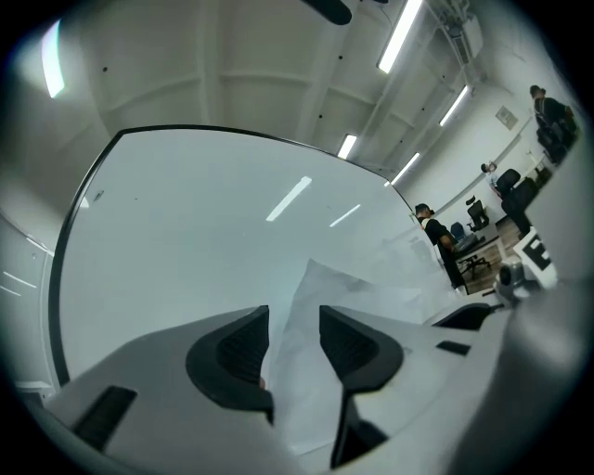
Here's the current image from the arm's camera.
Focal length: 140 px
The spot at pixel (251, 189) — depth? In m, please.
Roughly 0.199m
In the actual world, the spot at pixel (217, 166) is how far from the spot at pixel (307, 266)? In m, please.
Roughly 0.209m
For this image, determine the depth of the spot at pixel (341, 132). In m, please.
Roughly 2.604m
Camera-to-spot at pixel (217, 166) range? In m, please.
Roughly 0.195m
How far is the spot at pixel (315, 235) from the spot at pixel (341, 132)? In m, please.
Roughly 3.480m
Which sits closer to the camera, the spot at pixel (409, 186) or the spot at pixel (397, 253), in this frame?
The spot at pixel (397, 253)
